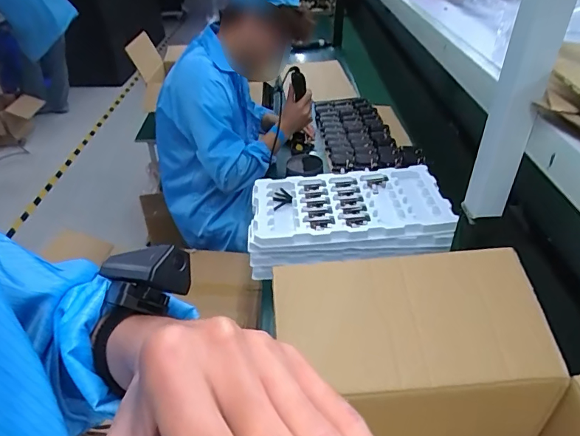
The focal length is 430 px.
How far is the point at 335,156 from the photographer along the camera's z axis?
1336mm

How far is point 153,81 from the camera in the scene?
6.998 feet

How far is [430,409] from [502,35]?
0.62m

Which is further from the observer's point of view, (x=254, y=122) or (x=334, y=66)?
(x=334, y=66)

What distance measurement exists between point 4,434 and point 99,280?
11.3 cm

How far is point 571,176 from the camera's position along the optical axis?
18.17 inches

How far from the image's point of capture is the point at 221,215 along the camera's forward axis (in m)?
1.45

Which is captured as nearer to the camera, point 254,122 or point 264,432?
point 264,432

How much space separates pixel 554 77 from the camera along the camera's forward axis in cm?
48.2

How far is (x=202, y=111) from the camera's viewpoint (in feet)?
4.24

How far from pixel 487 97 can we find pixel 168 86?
1.07m

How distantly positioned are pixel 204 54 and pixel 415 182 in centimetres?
76.4

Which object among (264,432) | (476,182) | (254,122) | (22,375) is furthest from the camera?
(254,122)

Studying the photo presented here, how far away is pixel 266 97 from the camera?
2223 millimetres

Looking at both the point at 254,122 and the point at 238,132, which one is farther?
the point at 254,122

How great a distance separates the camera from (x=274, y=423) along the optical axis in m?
0.15

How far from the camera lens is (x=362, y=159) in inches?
52.55

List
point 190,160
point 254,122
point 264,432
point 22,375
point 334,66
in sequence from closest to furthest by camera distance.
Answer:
point 264,432 < point 22,375 < point 190,160 < point 254,122 < point 334,66

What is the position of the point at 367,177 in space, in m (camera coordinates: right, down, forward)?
(0.191, -0.099, 1.068)

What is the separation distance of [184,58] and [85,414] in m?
1.22

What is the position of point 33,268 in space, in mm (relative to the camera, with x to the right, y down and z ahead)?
(-186, 37, 316)

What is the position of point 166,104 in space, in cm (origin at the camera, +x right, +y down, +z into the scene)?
(-39.2, -35.9, 137.9)

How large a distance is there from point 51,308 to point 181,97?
1.13 m
